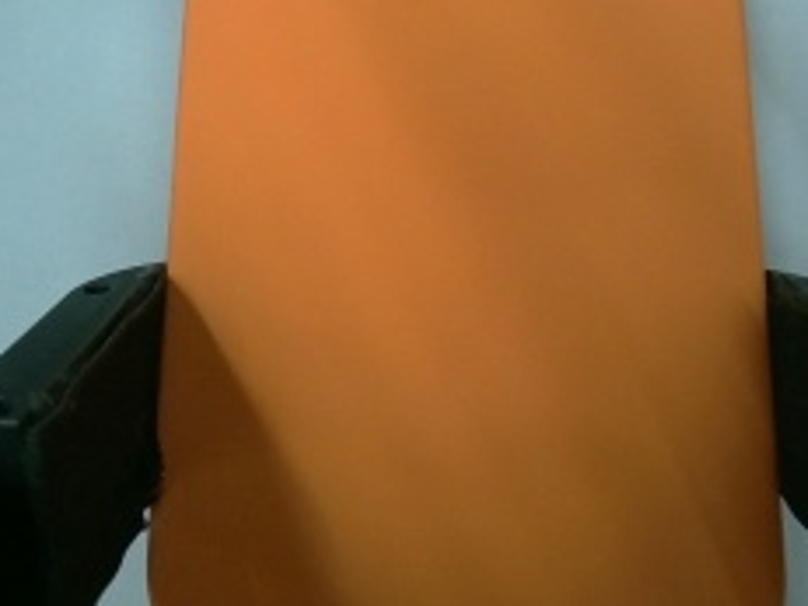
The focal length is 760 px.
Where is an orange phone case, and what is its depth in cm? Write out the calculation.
Location: (463, 422)
Opposite edges: (173, 252), (760, 252)
Apparent size = 760 - 173 = 587 px
Real size ~ 6.4 cm
Depth = focal length * real size / apparent size = 760 * 6.4 / 587 = 8.3 cm
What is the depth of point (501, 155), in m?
0.084
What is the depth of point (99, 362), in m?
0.068
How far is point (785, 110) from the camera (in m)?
0.123
